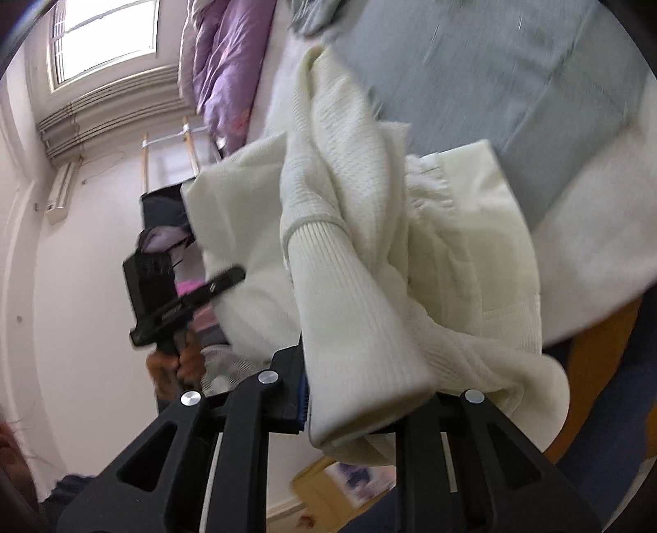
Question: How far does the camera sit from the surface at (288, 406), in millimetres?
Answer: 69mm

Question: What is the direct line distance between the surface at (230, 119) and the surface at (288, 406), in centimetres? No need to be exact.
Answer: 87cm

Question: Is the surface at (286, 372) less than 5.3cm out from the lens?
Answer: no

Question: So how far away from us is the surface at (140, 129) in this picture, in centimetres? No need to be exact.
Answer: 205cm

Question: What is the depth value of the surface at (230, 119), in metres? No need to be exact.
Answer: 0.69m

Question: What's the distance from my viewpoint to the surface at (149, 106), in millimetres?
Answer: 1878mm

